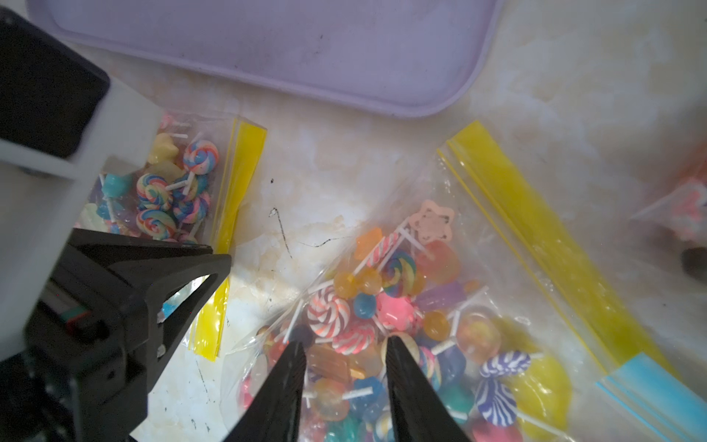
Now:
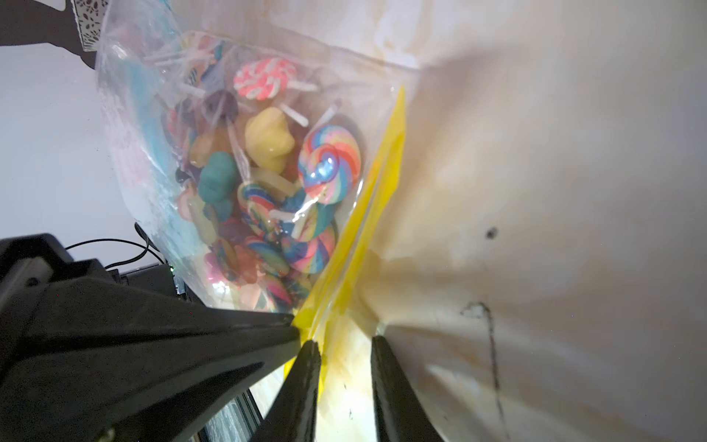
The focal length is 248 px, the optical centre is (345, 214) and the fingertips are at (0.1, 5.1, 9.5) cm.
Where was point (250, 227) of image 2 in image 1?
[146, 206]
